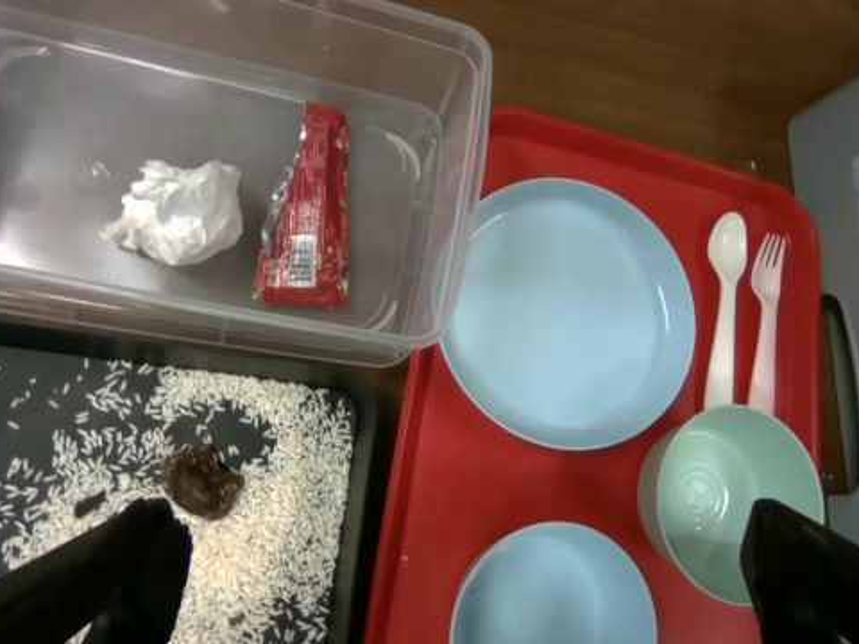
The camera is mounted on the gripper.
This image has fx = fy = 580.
Q: gripper axis vs the red sachet wrapper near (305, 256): inside 4 cm?
A: nope
Q: I want to know the distance between the gripper fingertips and the white tissue. I need it in centimeters.
A: 27.7 cm
Q: Would you say the pale blue plate near (569, 338) is less than 10 cm from the gripper's fingertips?
A: nope
Q: tcp to the red sachet wrapper along the approach axis, how far
I need it in centimeters.
A: 26.7 cm
